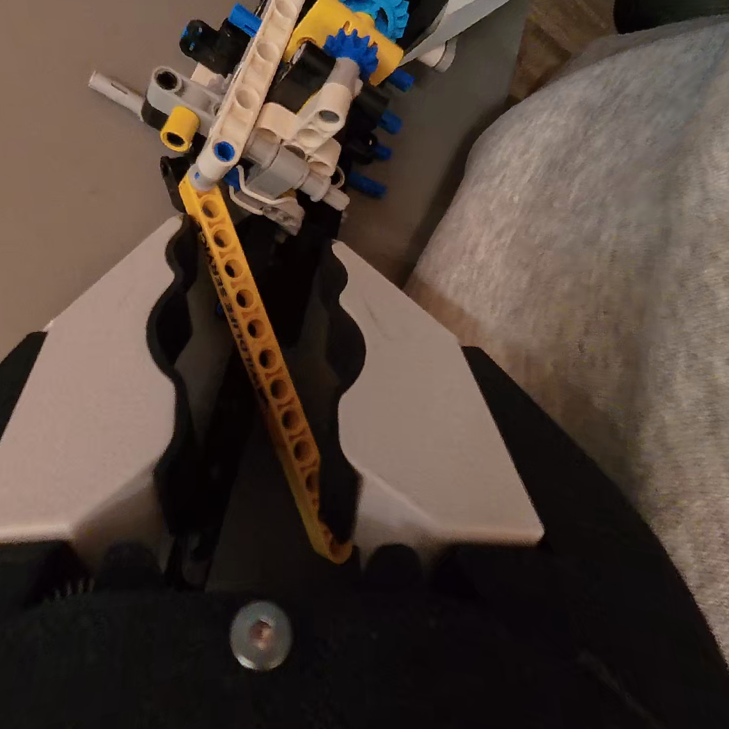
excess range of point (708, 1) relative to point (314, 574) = 16.5 centimetres
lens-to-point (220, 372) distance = 14.6 centimetres
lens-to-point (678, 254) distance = 12.9 centimetres
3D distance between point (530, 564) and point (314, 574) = 10.4 centimetres
